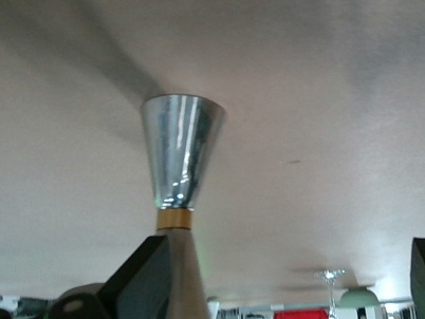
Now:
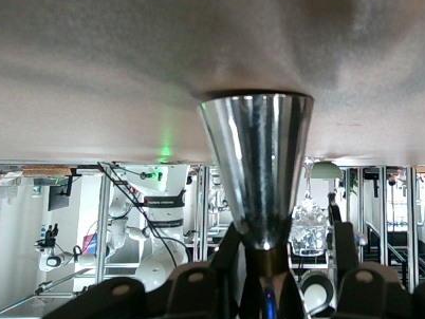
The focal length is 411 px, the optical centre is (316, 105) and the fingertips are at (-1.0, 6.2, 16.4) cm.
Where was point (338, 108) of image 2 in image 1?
[271, 131]
